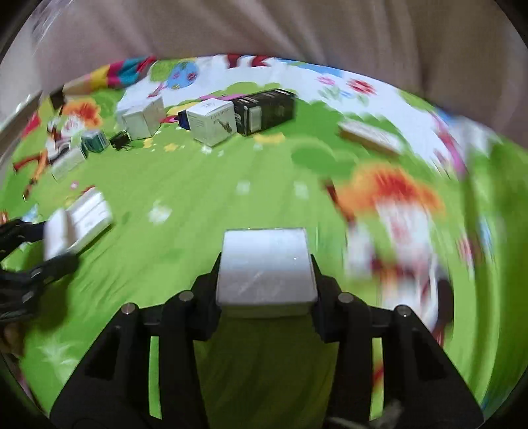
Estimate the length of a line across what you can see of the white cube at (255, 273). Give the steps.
True size ≈ 4.5 cm
Opposite edges: (217, 274), (314, 272)
Apparent size = √((314 − 217)² + (274 − 272)²) = 97 px
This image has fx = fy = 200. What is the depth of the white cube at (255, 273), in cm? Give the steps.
Distance = focal length × true size / apparent size = 200 × 4.5 / 97 = 9.3 cm
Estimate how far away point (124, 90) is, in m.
0.371
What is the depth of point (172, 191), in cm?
17.0
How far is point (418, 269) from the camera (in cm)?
11.8
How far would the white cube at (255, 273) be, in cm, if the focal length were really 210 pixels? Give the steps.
Distance = focal length × true size / apparent size = 210 × 4.5 / 97 = 9.7 cm
